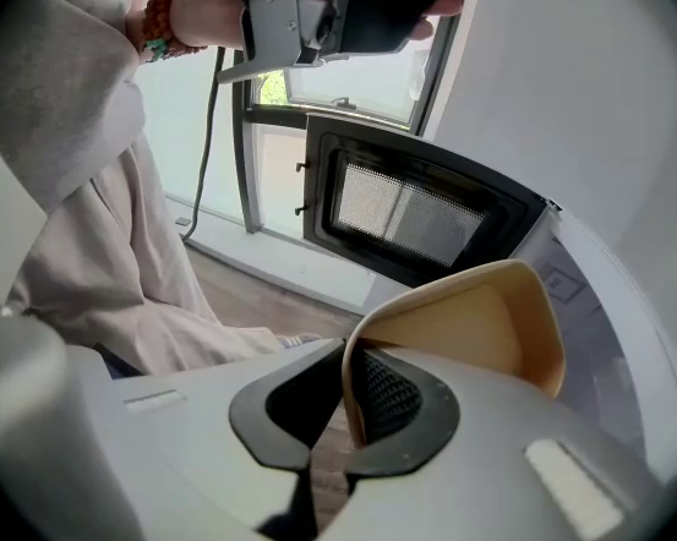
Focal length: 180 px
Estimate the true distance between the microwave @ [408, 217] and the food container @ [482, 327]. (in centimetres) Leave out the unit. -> 19.0
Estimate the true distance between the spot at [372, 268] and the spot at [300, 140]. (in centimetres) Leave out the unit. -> 88.6
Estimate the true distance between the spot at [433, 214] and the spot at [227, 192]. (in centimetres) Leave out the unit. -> 150.9
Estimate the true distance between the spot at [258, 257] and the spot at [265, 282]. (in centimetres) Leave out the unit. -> 17.2
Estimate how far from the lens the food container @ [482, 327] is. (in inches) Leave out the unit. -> 5.1
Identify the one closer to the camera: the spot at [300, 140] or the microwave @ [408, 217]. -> microwave @ [408, 217]
